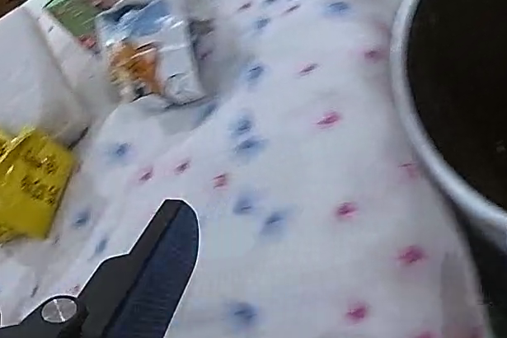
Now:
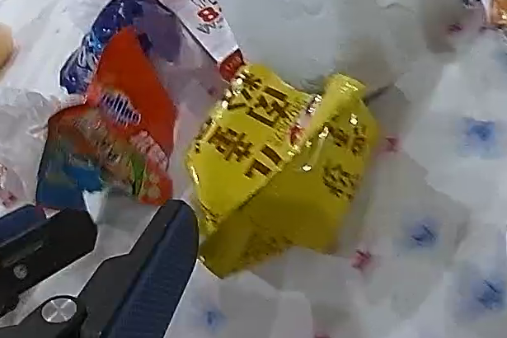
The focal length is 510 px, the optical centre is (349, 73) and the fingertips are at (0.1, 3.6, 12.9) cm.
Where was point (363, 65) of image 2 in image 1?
[55, 118]
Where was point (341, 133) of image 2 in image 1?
[35, 161]
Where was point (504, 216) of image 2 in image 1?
[120, 201]
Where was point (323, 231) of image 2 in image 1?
[38, 224]
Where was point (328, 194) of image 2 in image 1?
[31, 199]
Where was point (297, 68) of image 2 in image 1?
[17, 125]
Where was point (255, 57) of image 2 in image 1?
out of view
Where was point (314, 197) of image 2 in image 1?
[22, 201]
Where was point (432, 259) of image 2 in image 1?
[84, 232]
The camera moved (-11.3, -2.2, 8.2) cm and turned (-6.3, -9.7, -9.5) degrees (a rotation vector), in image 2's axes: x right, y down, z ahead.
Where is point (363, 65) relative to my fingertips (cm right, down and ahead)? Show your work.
Match in image 1: (55, 118)
Lens distortion: too large to triangulate
Estimated depth ≈ 16.8 cm
Right of the camera = (x − centre x) × depth / focal length = (363 − 349) × 16.8 / 510 = 0.5 cm
Down from the camera = (y − centre y) × depth / focal length = (65 − 73) × 16.8 / 510 = -0.3 cm
From the fingertips = (right, down, depth) − fingertips = (0.5, -0.3, 16.8) − (0.1, 3.6, 12.9) = (0.4, -3.9, 3.9) cm
Between the fingers? no
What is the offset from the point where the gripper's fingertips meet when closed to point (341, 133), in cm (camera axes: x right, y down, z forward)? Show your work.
Match in image 1: (35, 161)
Lens distortion: too large to triangulate
Estimated depth ≈ 14.6 cm
Right of the camera = (x − centre x) × depth / focal length = (341 − 349) × 14.6 / 510 = -0.2 cm
Down from the camera = (y − centre y) × depth / focal length = (133 − 73) × 14.6 / 510 = 1.7 cm
From the fingertips = (right, down, depth) − fingertips = (-0.2, 1.7, 14.6) − (0.1, 3.6, 12.9) = (-0.3, -1.9, 1.7) cm
Between the fingers? no
